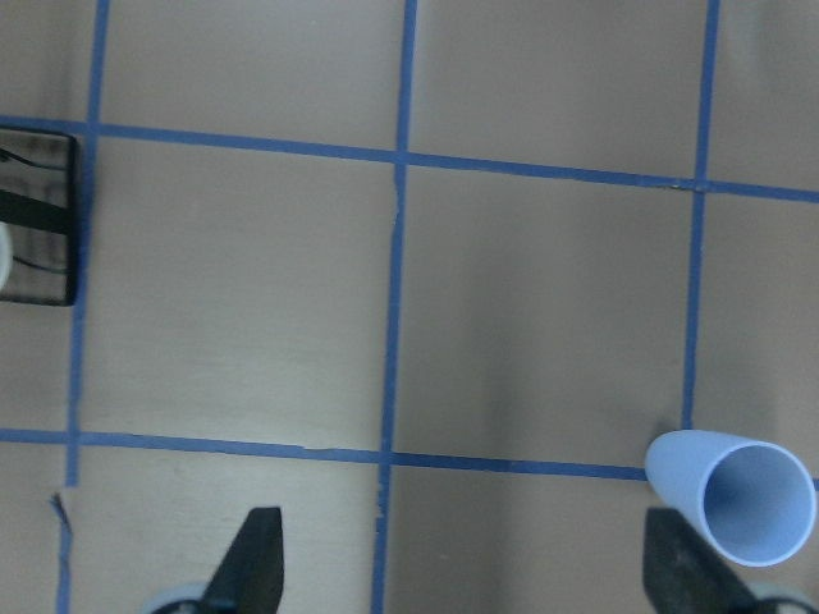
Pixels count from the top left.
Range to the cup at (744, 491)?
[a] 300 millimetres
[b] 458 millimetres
b

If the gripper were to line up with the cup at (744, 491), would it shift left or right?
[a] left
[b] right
b

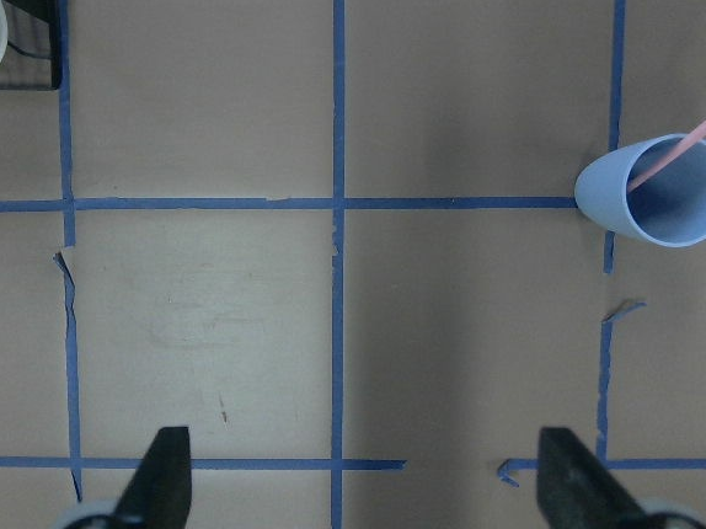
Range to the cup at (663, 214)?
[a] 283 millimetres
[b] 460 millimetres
b

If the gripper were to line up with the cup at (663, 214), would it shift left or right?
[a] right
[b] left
a

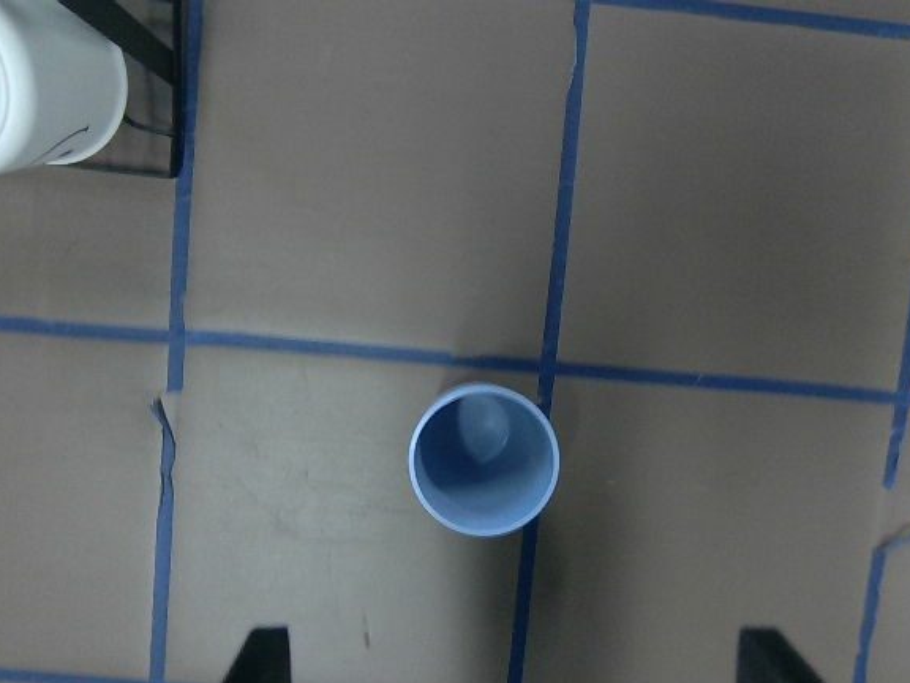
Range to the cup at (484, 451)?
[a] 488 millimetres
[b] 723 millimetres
a

